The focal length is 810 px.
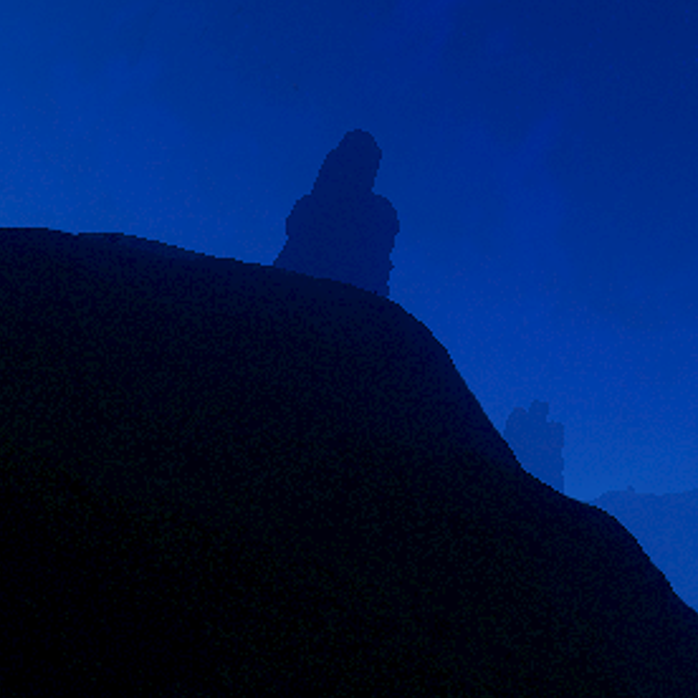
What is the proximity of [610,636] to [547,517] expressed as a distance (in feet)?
15.2

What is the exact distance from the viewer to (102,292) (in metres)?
35.8

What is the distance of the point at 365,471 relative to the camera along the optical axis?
27367 millimetres

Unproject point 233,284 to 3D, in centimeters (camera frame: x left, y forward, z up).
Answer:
(593, 4477, 339)

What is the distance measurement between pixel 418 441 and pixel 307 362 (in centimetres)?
633

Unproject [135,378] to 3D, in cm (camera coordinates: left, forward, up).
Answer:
(705, 2868, -104)

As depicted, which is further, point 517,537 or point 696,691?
point 696,691

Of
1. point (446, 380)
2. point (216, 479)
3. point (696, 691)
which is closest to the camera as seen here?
point (216, 479)

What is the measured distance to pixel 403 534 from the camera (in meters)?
23.6

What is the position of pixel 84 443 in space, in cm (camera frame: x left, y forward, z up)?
(683, 2255, -255)

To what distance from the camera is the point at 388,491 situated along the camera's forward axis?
25.9 metres

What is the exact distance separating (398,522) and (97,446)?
869 cm

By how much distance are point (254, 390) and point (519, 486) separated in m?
10.6

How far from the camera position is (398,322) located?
47.1m

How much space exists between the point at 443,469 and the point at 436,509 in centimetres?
403

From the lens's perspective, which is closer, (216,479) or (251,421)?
(216,479)

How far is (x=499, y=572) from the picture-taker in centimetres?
2350

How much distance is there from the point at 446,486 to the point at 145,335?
44.2ft

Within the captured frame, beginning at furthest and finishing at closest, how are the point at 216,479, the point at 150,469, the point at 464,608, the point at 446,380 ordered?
1. the point at 446,380
2. the point at 216,479
3. the point at 150,469
4. the point at 464,608

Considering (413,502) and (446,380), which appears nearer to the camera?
(413,502)

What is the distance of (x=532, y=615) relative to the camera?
2255cm

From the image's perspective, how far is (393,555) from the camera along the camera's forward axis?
2255cm

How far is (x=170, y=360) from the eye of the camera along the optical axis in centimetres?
3115
